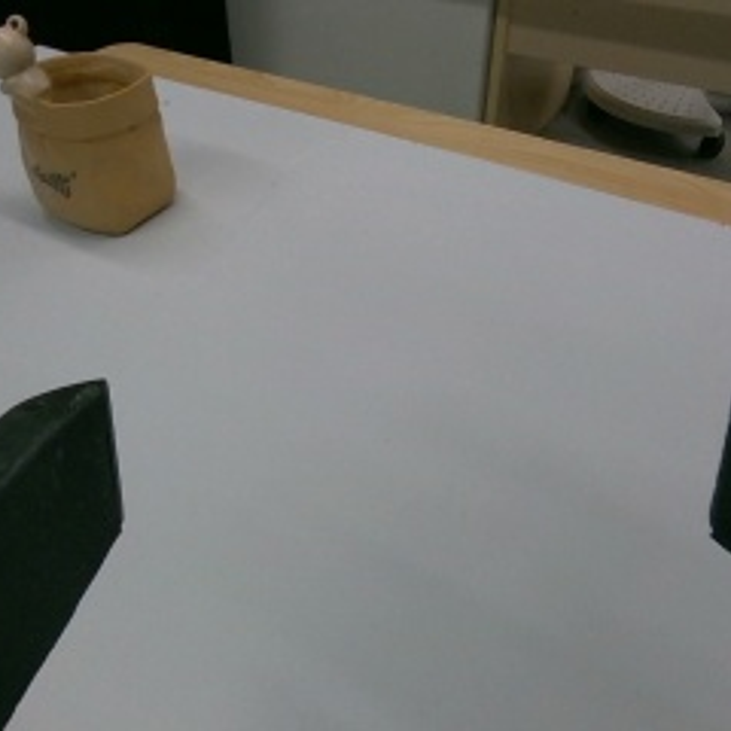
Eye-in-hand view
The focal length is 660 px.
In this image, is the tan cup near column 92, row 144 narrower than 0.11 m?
yes

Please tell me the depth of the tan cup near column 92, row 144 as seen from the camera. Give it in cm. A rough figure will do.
34

